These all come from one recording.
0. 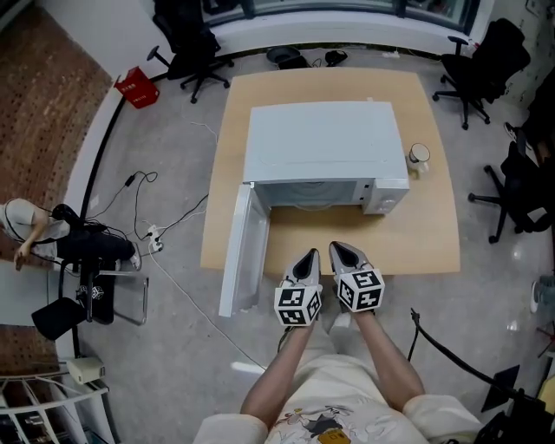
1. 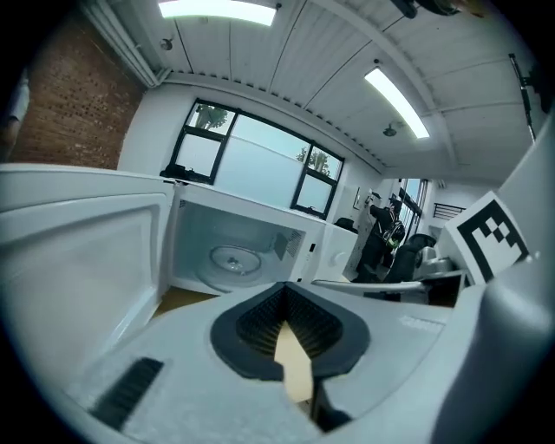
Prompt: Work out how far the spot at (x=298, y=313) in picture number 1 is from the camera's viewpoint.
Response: The spot at (x=298, y=313) in picture number 1 sits about 8.8 centimeters away.

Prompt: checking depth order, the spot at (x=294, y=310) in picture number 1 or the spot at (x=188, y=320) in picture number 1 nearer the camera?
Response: The spot at (x=188, y=320) in picture number 1 sits closer.

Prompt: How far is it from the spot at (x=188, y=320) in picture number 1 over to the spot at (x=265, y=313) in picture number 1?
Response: Just about 4.9 centimeters.

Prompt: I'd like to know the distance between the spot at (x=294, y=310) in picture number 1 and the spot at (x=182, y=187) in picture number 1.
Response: Straight line: 25.0 centimeters.

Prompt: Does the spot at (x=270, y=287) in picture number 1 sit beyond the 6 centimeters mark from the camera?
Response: yep

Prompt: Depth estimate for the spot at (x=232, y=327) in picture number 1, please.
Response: Its depth is about 5.2 centimeters.

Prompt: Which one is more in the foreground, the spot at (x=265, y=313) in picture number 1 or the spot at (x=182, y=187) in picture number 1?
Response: The spot at (x=265, y=313) in picture number 1 sits closer.

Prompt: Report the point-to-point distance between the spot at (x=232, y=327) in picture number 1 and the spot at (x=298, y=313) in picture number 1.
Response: Around 5.6 centimeters, point to point.

